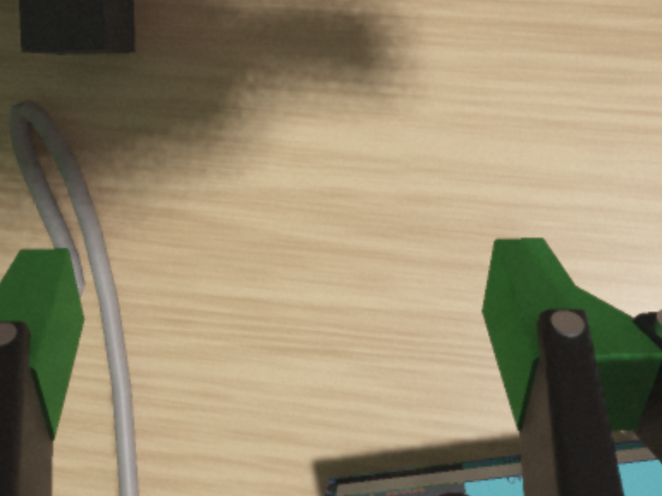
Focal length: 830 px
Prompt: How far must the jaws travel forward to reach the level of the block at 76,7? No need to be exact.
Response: Counting only the direction the gripper points, the block at 76,7 is ahead of the jaw tips by 11 cm.

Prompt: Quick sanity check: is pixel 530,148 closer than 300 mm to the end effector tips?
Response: Yes.

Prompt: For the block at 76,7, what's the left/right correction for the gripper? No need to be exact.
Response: The left/right gap between the gripper fingers and the block at 76,7 measures 6 cm to the left.

